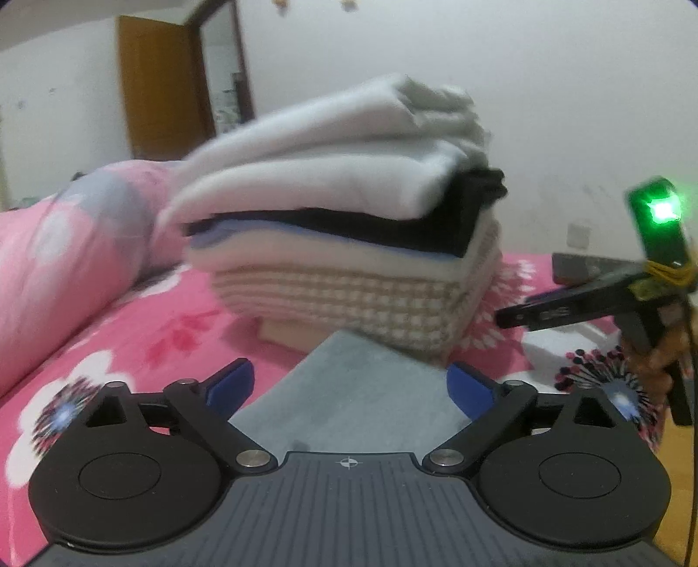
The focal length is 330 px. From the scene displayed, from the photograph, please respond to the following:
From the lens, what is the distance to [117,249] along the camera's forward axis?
50.2 cm

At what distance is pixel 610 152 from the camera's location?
758mm

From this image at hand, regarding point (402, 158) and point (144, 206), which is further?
point (144, 206)

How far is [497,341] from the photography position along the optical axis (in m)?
0.284

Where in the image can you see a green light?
[665,210]

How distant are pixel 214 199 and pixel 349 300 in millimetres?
135

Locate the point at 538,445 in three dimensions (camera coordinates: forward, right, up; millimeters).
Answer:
(60, 43, -36)

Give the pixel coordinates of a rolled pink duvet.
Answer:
[64,257]

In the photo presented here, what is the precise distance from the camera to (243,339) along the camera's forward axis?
0.382 m

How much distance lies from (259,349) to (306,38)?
60.93 inches

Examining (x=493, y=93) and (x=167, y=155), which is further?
(x=167, y=155)

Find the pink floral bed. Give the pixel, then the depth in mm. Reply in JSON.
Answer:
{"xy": [131, 340], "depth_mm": 411}

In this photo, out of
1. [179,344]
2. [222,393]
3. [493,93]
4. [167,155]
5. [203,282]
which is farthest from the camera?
[167,155]

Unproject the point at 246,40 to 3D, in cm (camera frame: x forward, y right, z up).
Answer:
(145.3, -61.7, 146.7)

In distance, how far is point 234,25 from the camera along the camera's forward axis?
4.719ft

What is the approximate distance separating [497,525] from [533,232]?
1.290 meters

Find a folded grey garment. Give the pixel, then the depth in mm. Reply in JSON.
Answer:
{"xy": [358, 392], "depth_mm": 191}

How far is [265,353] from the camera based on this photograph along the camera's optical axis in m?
0.351

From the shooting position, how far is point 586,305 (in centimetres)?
16.9

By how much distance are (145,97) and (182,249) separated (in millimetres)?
1746

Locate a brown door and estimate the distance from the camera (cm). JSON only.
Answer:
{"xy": [165, 91], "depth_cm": 168.6}

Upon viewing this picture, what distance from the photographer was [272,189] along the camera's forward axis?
0.205 metres
